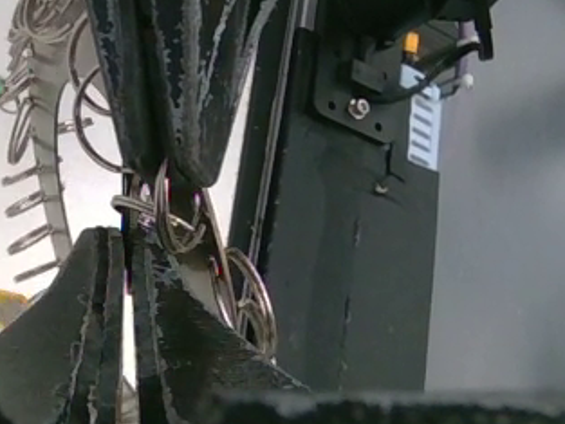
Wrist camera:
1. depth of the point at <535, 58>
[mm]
About 679 mm.
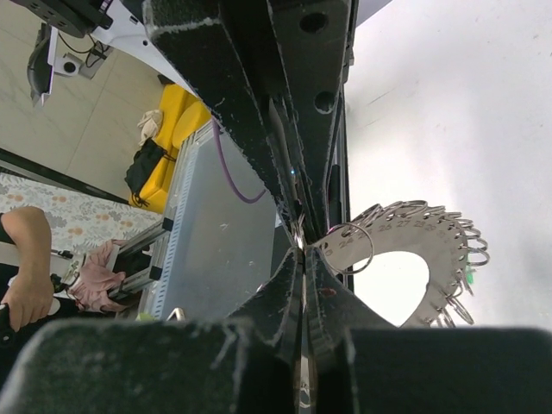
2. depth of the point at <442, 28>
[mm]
About 510 mm.
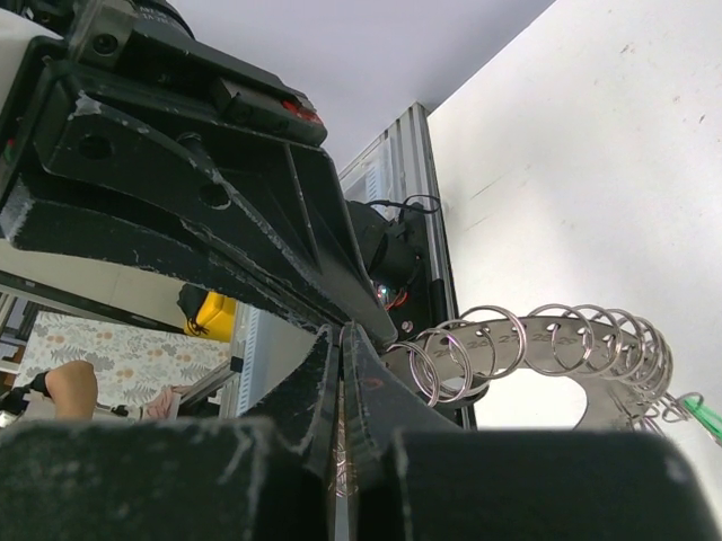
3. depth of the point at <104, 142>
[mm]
About 118 mm.
